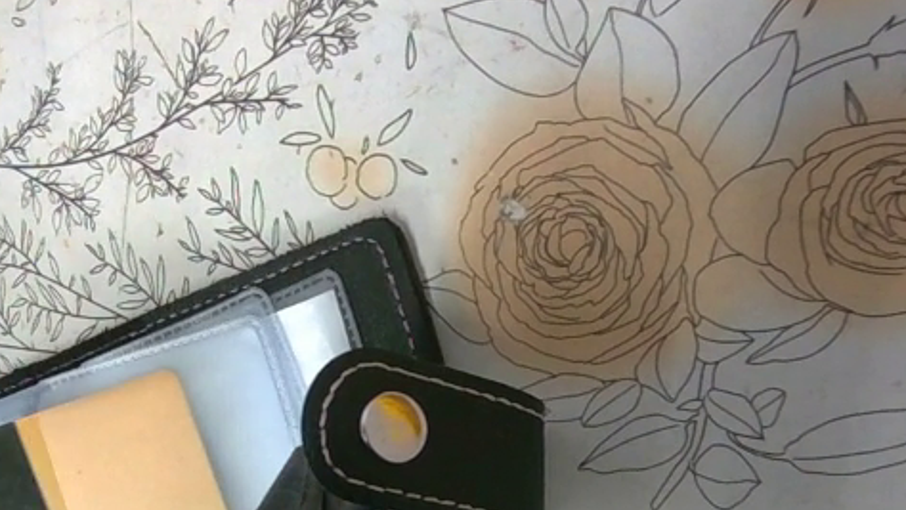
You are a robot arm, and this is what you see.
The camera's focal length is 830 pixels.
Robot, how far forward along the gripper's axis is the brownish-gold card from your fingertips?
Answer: 0.5 inches
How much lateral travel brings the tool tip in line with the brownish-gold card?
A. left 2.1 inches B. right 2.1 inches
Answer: A
